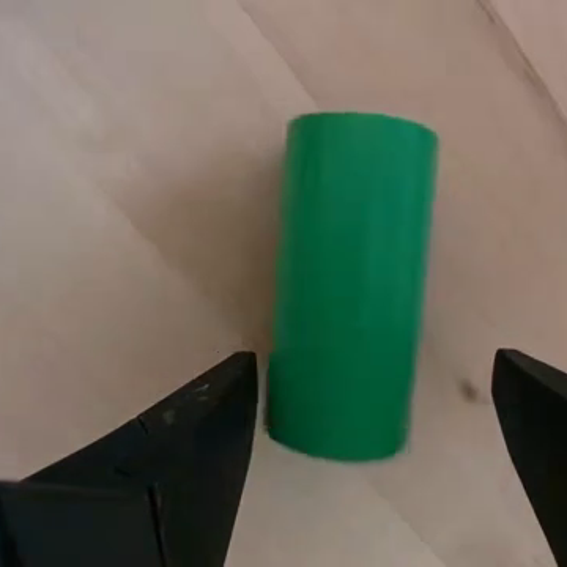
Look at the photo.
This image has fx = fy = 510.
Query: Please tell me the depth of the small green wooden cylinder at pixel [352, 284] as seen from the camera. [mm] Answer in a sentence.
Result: From where the picture was taken, the small green wooden cylinder at pixel [352, 284] is about 89 mm away.
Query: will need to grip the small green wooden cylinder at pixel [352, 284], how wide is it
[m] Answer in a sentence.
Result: To fit around the small green wooden cylinder at pixel [352, 284], the fingers should spread 0.03 m.
